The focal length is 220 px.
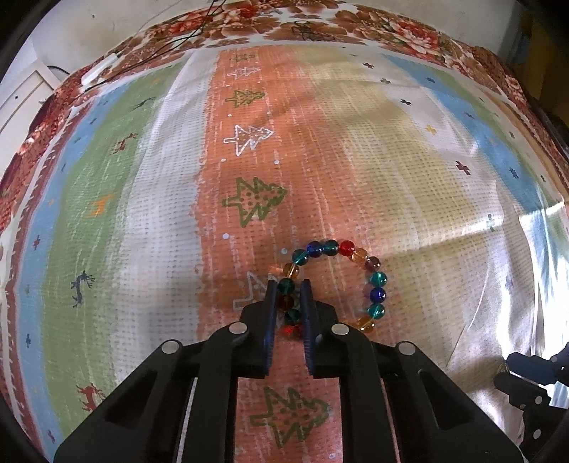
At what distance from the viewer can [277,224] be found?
13.4 centimetres

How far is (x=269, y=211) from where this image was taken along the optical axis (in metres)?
0.139

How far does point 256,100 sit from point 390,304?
217mm

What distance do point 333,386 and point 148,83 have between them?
451 mm

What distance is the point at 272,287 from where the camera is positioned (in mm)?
111

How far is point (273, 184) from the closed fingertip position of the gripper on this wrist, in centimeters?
7.2

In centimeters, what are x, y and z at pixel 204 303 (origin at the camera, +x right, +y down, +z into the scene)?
(-4.7, 3.9, 11.2)

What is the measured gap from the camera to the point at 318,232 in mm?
131

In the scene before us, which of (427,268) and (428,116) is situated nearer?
(427,268)

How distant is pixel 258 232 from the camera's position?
5.20 inches

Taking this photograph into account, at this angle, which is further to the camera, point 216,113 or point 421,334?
point 216,113

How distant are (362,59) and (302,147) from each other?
278 mm

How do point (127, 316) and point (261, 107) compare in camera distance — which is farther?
point (261, 107)

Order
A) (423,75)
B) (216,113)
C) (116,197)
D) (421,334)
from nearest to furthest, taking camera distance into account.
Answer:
(421,334), (116,197), (216,113), (423,75)

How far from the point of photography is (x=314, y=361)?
0.209 ft

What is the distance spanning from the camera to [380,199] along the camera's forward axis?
0.141 m

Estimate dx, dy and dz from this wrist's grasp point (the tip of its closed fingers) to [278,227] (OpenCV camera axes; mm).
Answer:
(-6, -40, 3)

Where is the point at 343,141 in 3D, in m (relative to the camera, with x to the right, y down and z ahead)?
(0.046, -0.078, 0.166)

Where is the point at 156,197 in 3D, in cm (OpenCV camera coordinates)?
(-10.0, -2.8, 14.3)

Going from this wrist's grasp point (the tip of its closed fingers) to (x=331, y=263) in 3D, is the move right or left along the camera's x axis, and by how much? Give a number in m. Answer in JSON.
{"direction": "right", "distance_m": 0.025}

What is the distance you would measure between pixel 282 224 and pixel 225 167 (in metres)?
0.065

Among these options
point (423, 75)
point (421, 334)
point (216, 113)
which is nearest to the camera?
point (421, 334)

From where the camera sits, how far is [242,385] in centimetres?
9.3

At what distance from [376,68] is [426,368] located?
1.244 feet

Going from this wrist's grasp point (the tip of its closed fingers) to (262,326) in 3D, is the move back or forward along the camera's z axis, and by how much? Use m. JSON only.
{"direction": "back", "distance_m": 0.050}

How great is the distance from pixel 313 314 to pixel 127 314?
0.375 ft

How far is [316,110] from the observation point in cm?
18.6
